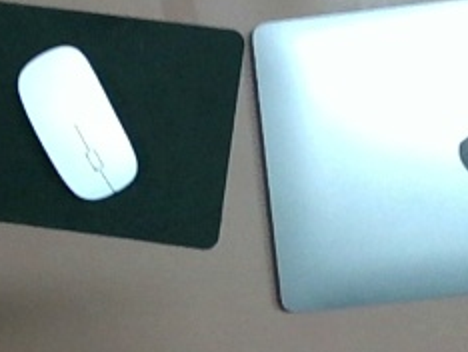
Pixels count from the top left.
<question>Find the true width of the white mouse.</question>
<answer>5.6 cm</answer>
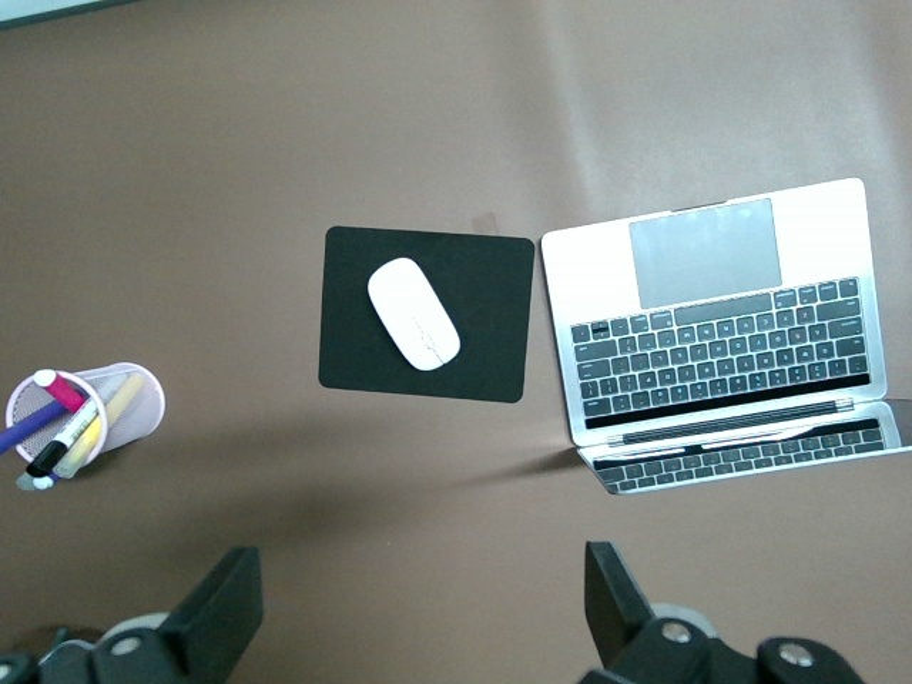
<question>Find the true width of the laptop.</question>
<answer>30.2 cm</answer>
